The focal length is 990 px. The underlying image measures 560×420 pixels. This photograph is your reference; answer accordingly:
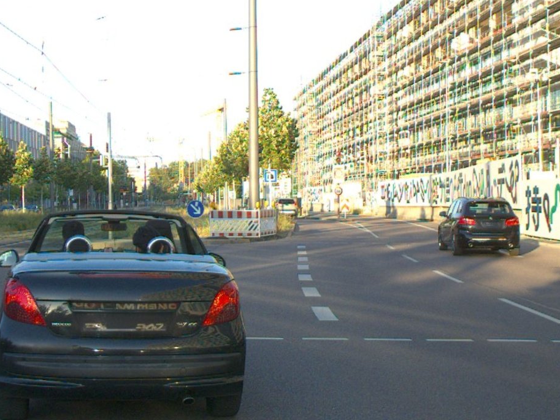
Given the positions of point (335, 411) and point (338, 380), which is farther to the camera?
point (338, 380)

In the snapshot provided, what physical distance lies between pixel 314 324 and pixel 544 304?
4523 millimetres

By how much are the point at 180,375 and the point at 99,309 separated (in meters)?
0.63

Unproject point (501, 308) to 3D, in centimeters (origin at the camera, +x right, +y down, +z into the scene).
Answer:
(319, 135, 1450)

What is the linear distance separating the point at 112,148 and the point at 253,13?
7106mm

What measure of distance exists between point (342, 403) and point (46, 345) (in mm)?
2518

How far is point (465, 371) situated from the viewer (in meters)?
9.04

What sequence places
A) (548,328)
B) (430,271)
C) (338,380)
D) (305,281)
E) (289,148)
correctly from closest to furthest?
(338,380), (548,328), (305,281), (430,271), (289,148)

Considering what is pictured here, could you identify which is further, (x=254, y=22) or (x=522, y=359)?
(x=254, y=22)

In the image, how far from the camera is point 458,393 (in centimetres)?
800

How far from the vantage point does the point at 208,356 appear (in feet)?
20.2

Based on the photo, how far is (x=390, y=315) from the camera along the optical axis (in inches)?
527

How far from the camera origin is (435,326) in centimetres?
1230

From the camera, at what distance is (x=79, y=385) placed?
595 centimetres

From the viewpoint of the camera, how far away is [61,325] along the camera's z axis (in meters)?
6.08

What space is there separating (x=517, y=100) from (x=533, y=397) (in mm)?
66003

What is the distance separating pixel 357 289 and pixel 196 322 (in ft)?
36.6

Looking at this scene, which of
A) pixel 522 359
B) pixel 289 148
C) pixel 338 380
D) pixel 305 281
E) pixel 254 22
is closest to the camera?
pixel 338 380

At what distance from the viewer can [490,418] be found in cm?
722

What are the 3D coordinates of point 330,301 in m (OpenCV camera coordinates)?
(0.77, 1.32, 15.07)

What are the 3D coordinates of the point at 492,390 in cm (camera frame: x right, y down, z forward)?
(171, 139, 811)

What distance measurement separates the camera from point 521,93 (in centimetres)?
6881

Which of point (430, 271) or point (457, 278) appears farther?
point (430, 271)
